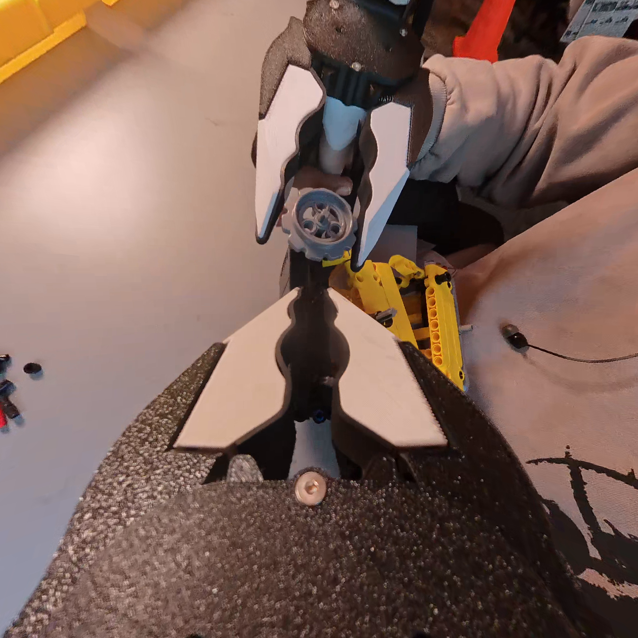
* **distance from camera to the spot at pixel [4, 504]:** 162 millimeters.
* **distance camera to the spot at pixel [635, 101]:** 227 millimeters.
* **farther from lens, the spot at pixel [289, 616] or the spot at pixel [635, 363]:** The spot at pixel [635, 363].
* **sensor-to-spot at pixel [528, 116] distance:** 278 millimeters.
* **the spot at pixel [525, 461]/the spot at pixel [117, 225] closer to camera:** The spot at pixel [525, 461].
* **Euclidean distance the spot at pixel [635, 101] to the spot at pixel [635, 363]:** 234 millimeters.
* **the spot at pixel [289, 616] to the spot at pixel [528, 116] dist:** 413 millimeters.
